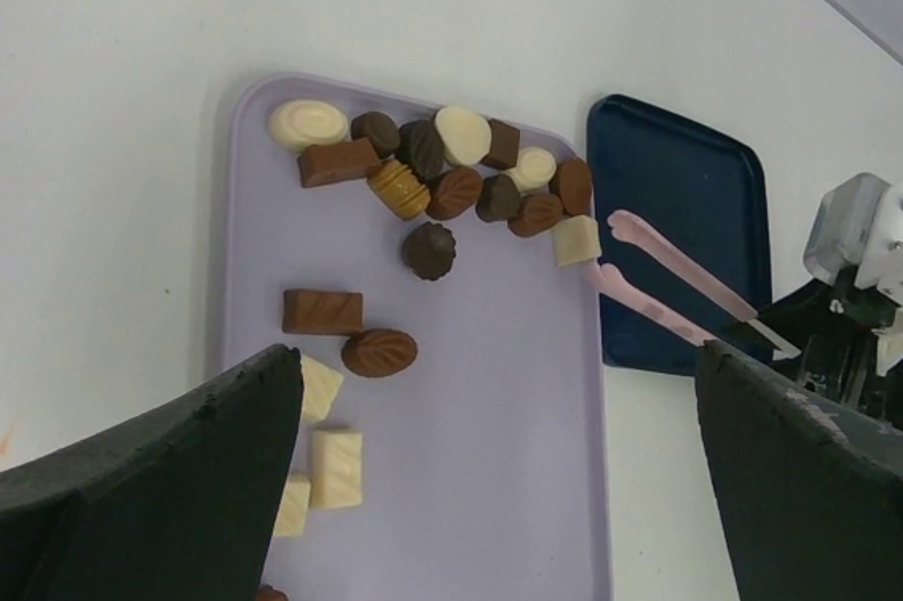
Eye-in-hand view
**The lilac tray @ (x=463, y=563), left of the hand or right of it?**
Left, no doubt.

**What is the projected distance from the fingertips to the lilac tray along the approach direction?**
Still 2.8 cm.

